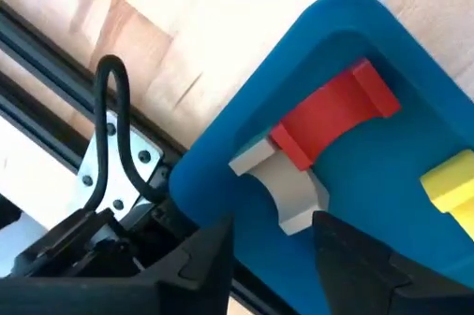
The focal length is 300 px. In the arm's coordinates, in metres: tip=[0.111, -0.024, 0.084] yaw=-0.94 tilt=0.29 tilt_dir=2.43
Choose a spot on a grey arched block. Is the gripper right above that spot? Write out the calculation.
Grey arched block: pixel (287, 191)
Going straight down, the gripper lands at: (290, 158)
Error right in the picture ~ -0.002 m
Error up in the picture ~ -0.022 m
Picture right, in the arm's axes = (cos(yaw), sin(yaw)) = (cos(-0.94), sin(-0.94)) = (0.590, -0.808)
Picture up, in the arm's axes = (-sin(yaw), cos(yaw)) = (0.808, 0.590)
Move = error right * picture right + error up * picture up = -0.002 * (0.590, -0.808) + (-0.022) * (0.808, 0.590) = (-0.019, -0.011) m
New position = tip + move = (0.111, -0.024) + (-0.019, -0.011) = (0.092, -0.035) m
Distance to move = sqrt((-0.019)**2 + (-0.011)**2) = 0.022 m
Lined up (within 0.02 m)? 0.022 >= 0.02, so no
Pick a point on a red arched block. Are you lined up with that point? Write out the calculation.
Red arched block: pixel (333, 107)
Going straight down, the gripper lands at: (290, 158)
Error right in the picture ~ 0.020 m
Error up in the picture ~ 0.029 m
Picture right, in the arm's axes = (cos(yaw), sin(yaw)) = (cos(-0.94), sin(-0.94)) = (0.590, -0.808)
Picture up, in the arm's axes = (-sin(yaw), cos(yaw)) = (0.808, 0.590)
Move = error right * picture right + error up * picture up = 0.020 * (0.590, -0.808) + 0.029 * (0.808, 0.590) = (0.035, 0.001) m
New position = tip + move = (0.111, -0.024) + (0.035, 0.001) = (0.146, -0.023) m
Distance to move = sqrt(0.035**2 + 0.001**2) = 0.035 m
Lined up (within 0.02 m)? 0.035 >= 0.02, so no
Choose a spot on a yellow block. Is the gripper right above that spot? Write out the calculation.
Yellow block: pixel (473, 202)
Going straight down, the gripper lands at: (290, 158)
Error right in the picture ~ 0.096 m
Error up in the picture ~ -0.017 m
Picture right, in the arm's axes = (cos(yaw), sin(yaw)) = (cos(-0.94), sin(-0.94)) = (0.590, -0.808)
Picture up, in the arm's axes = (-sin(yaw), cos(yaw)) = (0.808, 0.590)
Move = error right * picture right + error up * picture up = 0.096 * (0.590, -0.808) + (-0.017) * (0.808, 0.590) = (0.043, -0.088) m
New position = tip + move = (0.111, -0.024) + (0.043, -0.088) = (0.154, -0.112) m
Distance to move = sqrt(0.043**2 + (-0.088)**2) = 0.098 m
Lined up (within 0.02 m)? 0.098 >= 0.02, so no
